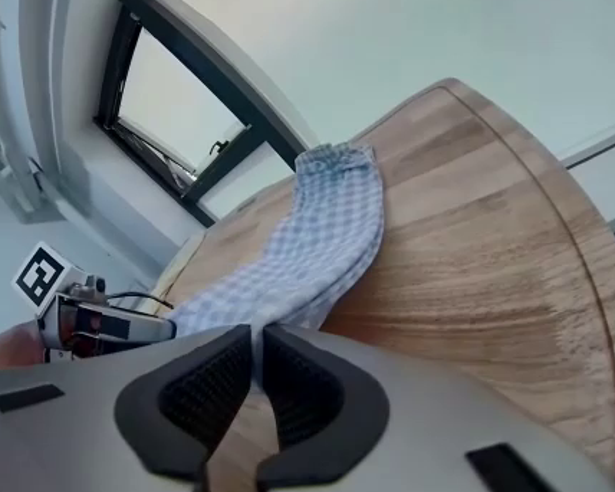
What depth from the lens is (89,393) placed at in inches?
1.44

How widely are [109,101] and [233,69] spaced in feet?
2.914

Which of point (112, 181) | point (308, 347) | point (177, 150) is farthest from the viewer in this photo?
point (177, 150)

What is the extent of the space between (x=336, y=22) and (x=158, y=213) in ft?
4.623

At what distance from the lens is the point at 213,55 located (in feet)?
1.962

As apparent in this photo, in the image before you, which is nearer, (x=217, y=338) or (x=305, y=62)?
(x=217, y=338)

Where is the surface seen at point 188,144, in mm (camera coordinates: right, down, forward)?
(-736, -642, 1146)

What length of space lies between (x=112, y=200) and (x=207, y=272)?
4.059ft

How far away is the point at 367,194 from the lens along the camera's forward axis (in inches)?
10.92

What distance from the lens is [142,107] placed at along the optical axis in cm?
91.2

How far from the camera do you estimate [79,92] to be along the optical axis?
57.8 centimetres

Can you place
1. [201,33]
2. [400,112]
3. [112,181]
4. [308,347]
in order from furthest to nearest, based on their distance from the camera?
[112,181] → [201,33] → [400,112] → [308,347]

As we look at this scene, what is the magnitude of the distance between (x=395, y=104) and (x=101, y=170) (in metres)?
1.638

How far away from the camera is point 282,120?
833 mm

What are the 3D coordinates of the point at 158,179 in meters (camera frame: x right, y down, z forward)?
(-1.002, -0.445, 1.209)

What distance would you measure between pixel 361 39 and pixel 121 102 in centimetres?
138.2

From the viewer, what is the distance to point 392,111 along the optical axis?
0.445 m

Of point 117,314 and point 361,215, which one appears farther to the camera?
point 361,215

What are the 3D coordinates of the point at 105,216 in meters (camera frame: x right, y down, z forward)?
(-1.729, -0.211, 1.370)

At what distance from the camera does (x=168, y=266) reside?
93.1 centimetres

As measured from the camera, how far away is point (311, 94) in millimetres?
749

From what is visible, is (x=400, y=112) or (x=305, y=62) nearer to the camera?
(x=400, y=112)

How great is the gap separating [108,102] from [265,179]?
1.110 meters
